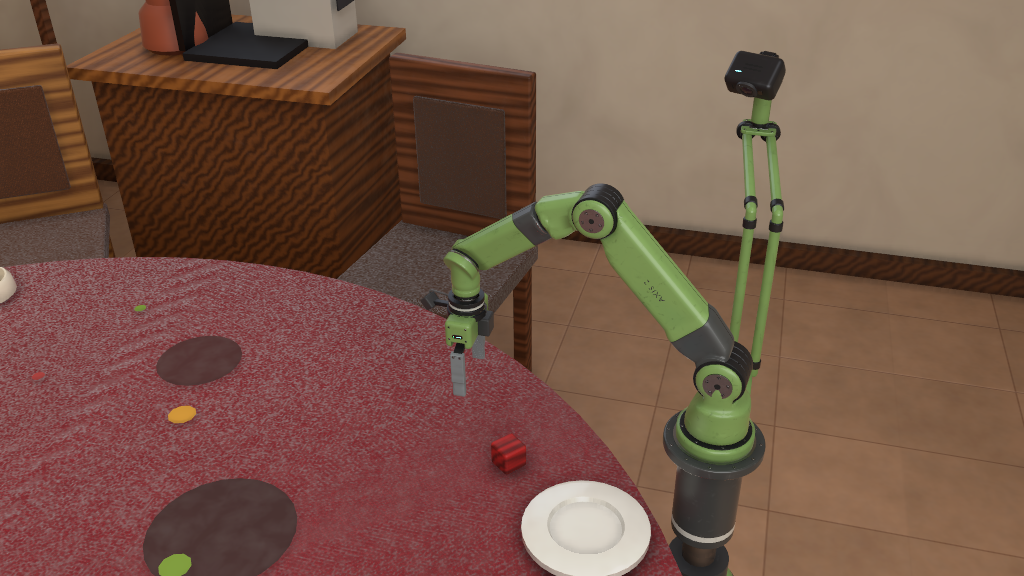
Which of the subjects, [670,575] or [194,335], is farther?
[194,335]

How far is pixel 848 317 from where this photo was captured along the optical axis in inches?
140.52

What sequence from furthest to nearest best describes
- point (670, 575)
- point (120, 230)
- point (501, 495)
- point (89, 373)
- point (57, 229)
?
point (120, 230), point (57, 229), point (89, 373), point (501, 495), point (670, 575)

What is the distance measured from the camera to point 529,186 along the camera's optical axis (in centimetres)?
289.3

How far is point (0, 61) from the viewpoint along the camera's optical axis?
9.621 feet

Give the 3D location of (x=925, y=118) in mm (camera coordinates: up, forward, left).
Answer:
(610, 3463, -1489)

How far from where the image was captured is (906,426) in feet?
10.018

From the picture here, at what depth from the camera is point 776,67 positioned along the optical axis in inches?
66.10

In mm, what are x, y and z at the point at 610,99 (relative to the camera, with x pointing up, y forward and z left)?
(735, 3750, -384)

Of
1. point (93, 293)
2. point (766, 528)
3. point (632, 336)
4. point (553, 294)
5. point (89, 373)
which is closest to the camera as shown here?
point (89, 373)

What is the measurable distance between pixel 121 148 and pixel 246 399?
1718mm

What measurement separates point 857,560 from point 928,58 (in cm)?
178.9

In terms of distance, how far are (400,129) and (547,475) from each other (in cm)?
152.2

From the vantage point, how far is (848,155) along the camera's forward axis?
3.611 metres

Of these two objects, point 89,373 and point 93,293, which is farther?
point 93,293

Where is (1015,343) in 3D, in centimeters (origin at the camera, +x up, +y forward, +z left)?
(-19.7, 342.1, -179.1)

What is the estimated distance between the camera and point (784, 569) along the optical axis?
257.4 centimetres

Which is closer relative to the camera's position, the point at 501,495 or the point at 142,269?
the point at 501,495

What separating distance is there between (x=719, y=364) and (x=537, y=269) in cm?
239.5

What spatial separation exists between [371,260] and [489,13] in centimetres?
126.9

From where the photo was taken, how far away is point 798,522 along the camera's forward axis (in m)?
2.715

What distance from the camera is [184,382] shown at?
2.016 m

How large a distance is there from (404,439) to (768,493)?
4.536ft
